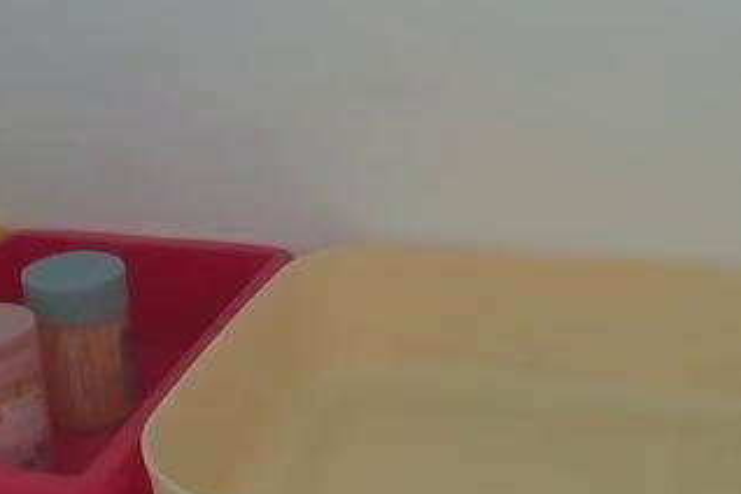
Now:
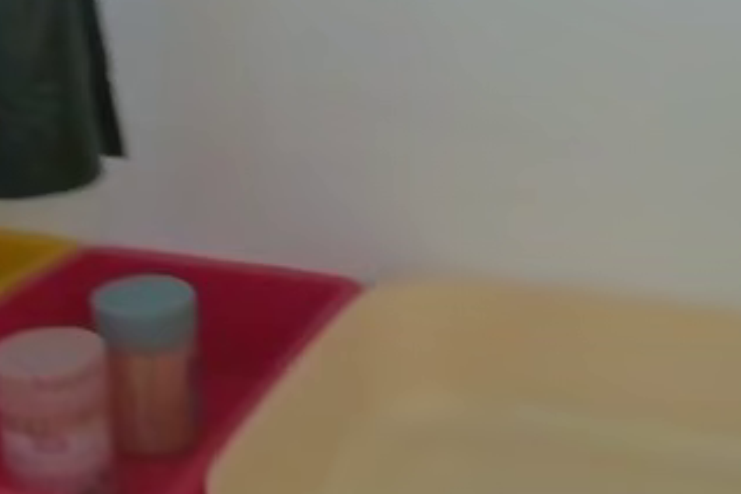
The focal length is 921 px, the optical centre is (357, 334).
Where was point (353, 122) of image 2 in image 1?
[277, 91]
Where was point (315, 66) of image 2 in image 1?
[237, 36]
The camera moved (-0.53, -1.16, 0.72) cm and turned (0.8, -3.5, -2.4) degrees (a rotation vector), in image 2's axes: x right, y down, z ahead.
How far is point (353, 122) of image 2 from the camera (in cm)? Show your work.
Same point in image 1: (277, 91)
Lens distortion: small
Without the rotation = (277, 91) rotated by (-0.8, 3.5, 2.4) degrees = (344, 103)
Disparity in y = 103 - 122 = -19 px
Pixels from centre = 103 - 334 = -231 px
Depth = (focal length * move down - pixels from centre * move ahead) / disparity = (921 * (-1.16) - (-231) * 0.72) / (-19) = (-1068.36 - (-166.32)) / (-19) = -902.04 / (-19) = 47.5 cm
